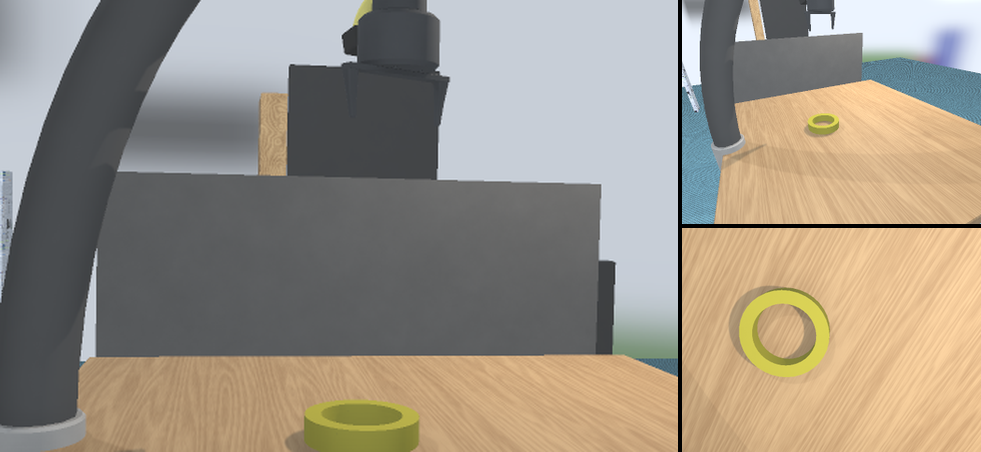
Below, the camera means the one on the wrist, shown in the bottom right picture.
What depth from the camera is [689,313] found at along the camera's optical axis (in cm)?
39.0

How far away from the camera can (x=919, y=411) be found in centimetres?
41.9

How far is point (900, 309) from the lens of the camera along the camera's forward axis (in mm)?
381

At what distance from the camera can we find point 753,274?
37.4 cm

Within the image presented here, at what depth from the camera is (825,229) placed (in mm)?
357

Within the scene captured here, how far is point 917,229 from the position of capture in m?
0.354

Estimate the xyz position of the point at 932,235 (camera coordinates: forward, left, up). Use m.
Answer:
(0.356, -0.116, 0.120)

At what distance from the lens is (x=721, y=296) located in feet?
1.255

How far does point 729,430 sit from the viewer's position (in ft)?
1.428

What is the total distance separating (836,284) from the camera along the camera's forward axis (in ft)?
1.228

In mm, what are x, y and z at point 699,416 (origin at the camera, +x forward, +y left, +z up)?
(430, 181, -106)
